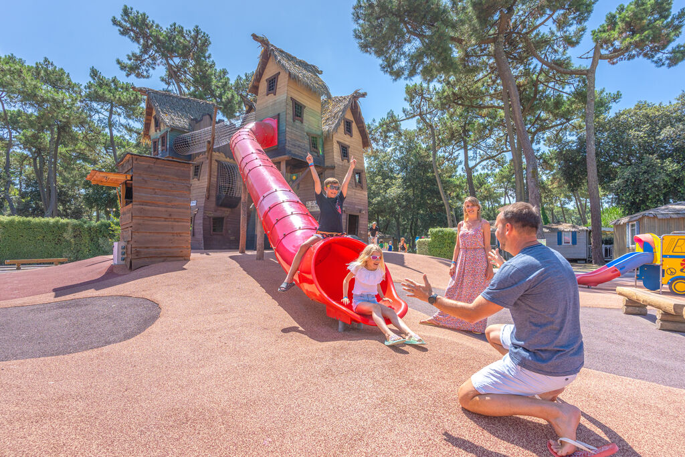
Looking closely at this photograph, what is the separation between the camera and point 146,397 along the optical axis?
2.73 meters

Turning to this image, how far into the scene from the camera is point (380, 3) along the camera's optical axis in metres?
15.3

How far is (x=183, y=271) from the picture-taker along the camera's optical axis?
294 inches

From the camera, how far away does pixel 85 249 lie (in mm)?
19875

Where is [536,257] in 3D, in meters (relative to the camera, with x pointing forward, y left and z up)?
(1.98, -1.20, -0.18)

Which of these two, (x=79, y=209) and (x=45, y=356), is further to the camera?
(x=79, y=209)

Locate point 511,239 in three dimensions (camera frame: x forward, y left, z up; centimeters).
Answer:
(218, -115, -8)

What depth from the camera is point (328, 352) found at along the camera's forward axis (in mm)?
3387

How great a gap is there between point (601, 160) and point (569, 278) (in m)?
28.0

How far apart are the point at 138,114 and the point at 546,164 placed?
121 feet

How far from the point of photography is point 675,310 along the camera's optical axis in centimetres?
507

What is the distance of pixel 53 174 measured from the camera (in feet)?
86.1

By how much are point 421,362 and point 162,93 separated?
25152 mm

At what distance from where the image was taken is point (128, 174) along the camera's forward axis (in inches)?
374

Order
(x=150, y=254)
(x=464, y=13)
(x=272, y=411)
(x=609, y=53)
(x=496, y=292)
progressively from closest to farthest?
(x=496, y=292)
(x=272, y=411)
(x=150, y=254)
(x=464, y=13)
(x=609, y=53)

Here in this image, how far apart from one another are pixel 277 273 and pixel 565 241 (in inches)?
1035

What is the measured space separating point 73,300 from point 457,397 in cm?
678

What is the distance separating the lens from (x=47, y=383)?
298 centimetres

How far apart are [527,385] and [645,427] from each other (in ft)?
3.74

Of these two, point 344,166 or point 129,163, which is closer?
point 129,163

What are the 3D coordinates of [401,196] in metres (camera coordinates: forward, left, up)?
(32.47, -5.95, 3.27)

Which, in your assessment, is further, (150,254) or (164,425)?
(150,254)

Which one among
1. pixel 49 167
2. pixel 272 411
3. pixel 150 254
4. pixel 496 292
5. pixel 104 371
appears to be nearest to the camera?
pixel 496 292
